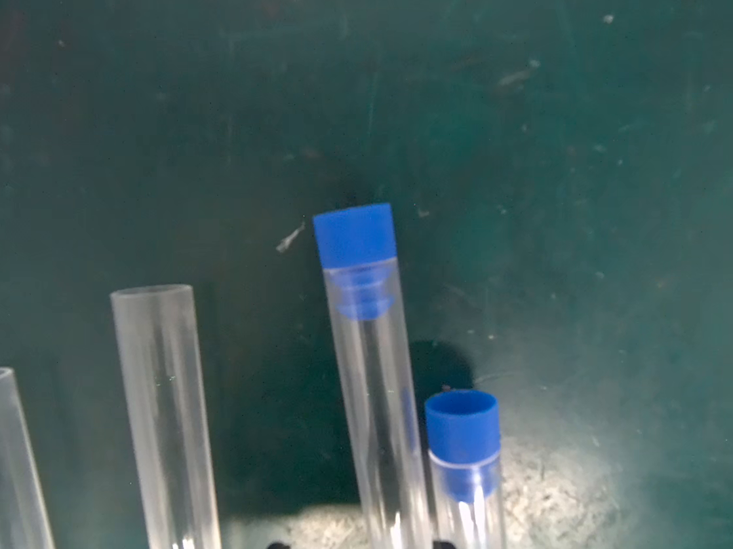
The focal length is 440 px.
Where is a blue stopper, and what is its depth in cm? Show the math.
Position in the image: (355, 239)
Opposite edges: (316, 243), (393, 230)
Apparent size = √((393 − 316)² + (243 − 230)²) = 78 px
True size ≈ 1.5 cm
Distance from the camera = focal length × true size ÷ apparent size = 440 × 1.5 ÷ 78 = 8.5 cm
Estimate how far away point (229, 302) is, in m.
0.10
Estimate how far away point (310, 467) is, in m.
0.10
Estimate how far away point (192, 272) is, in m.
0.09
